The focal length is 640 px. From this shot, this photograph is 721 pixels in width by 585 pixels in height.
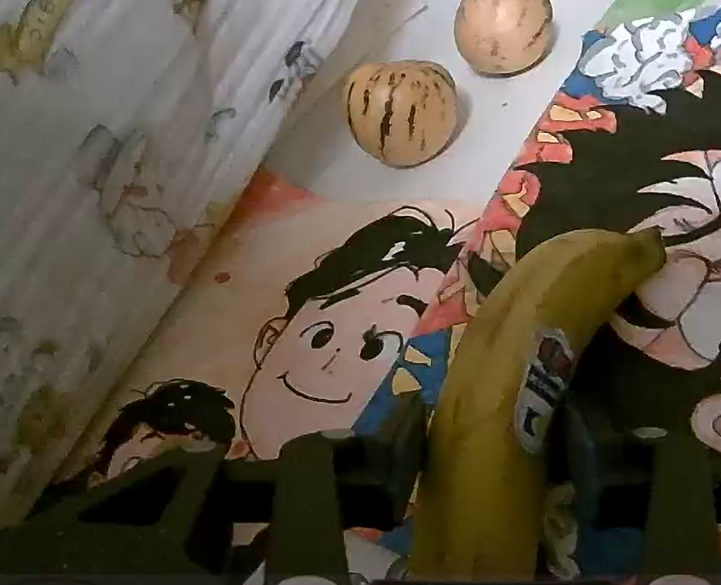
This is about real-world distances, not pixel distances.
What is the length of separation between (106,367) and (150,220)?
0.07 meters

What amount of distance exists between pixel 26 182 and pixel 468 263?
17.4cm

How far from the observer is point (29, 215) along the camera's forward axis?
0.23 metres

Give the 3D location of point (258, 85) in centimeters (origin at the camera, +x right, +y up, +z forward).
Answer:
(-5.1, 9.7, 29.1)

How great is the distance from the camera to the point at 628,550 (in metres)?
0.13

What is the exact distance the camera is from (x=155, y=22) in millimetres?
244

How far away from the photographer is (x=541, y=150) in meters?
0.25

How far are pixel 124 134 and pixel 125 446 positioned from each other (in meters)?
0.13

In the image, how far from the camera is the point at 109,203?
0.25 meters

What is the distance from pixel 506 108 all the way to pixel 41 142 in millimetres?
210

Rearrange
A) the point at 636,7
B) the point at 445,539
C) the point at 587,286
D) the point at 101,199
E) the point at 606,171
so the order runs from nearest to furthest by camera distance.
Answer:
the point at 445,539
the point at 587,286
the point at 606,171
the point at 101,199
the point at 636,7

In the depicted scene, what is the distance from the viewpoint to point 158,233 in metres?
0.27

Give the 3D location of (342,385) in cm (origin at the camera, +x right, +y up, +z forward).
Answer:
(-0.7, -3.3, 22.5)

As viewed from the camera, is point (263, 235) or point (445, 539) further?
point (263, 235)

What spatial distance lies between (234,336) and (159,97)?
10.7 cm

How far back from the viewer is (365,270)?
264 millimetres

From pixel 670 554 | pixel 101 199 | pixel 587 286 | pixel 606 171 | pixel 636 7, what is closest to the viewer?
pixel 670 554

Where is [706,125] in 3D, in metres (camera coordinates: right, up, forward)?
(0.130, 0.064, 0.211)

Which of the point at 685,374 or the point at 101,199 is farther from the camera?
the point at 101,199

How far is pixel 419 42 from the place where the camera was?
37.3cm

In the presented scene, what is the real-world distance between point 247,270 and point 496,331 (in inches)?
7.08

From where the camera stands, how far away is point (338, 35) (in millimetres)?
305

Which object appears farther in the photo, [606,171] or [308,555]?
[606,171]
